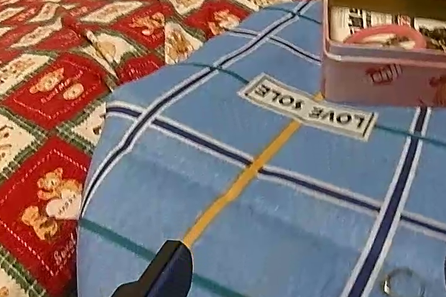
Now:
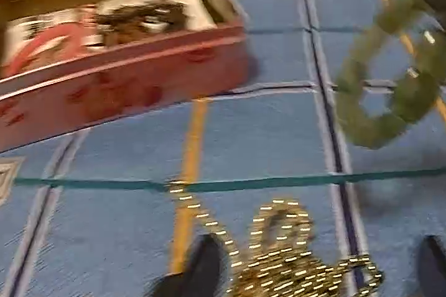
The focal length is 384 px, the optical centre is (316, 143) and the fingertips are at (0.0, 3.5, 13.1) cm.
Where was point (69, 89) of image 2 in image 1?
[435, 74]
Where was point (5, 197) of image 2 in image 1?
[368, 135]
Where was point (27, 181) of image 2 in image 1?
[389, 130]
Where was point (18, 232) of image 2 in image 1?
[392, 162]
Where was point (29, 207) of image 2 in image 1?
[401, 148]
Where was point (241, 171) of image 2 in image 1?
out of view
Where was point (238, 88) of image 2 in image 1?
out of view
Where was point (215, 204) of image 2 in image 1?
out of view
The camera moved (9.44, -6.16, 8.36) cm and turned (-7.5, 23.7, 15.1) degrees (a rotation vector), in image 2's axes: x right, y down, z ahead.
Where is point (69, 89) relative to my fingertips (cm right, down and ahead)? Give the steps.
Match in image 1: (435, 74)
Lens distortion: too large to triangulate
Estimated depth ~ 18.4 cm
Right of the camera ~ -14.1 cm
Down from the camera ~ -3.1 cm
From the fingertips = (right, down, depth) - fingertips = (-14.1, -3.1, 18.4) - (0.0, 3.5, 13.1) = (-14.1, -6.6, 5.3) cm
Between the fingers? no
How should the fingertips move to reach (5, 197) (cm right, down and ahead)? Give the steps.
Match in image 1: (368, 135)
Lens distortion: too large to triangulate
Estimated depth ~ 15.6 cm
Right of the camera ~ -16.9 cm
Down from the camera ~ 2.9 cm
From the fingertips = (right, down, depth) - fingertips = (-16.9, 2.9, 15.6) - (0.0, 3.5, 13.1) = (-16.9, -0.6, 2.5) cm
Between the fingers? no
